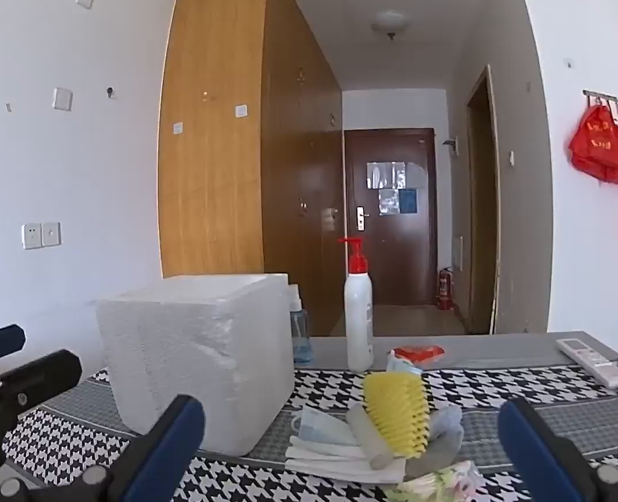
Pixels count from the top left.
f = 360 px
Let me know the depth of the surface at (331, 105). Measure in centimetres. 325.7cm.
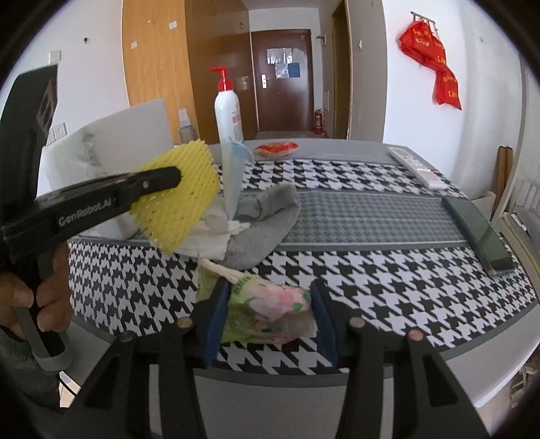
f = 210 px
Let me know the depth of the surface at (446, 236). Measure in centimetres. 19.2cm.
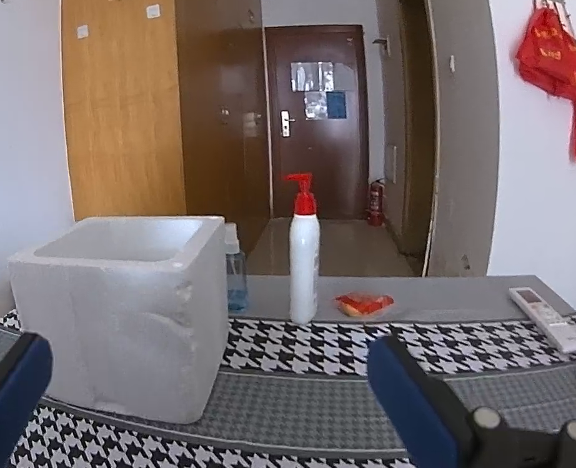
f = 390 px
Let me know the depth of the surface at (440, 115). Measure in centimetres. 196.8cm.
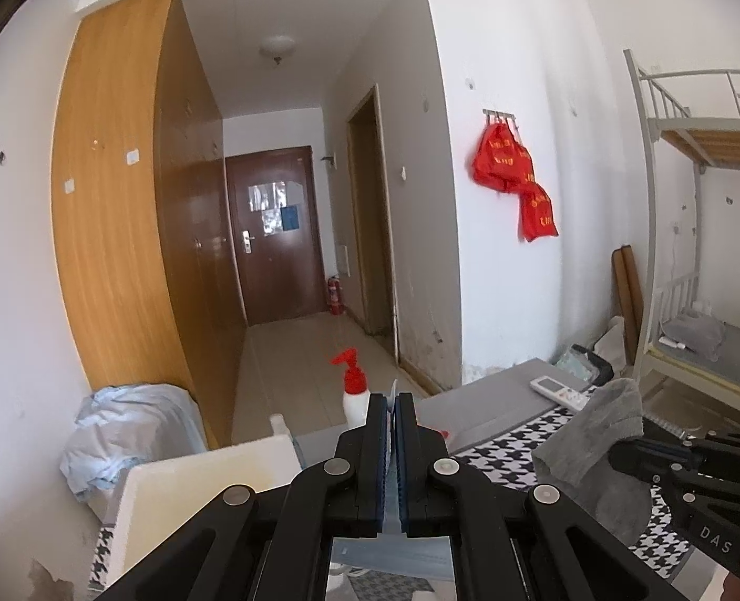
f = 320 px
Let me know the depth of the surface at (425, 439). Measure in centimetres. 8.6cm.
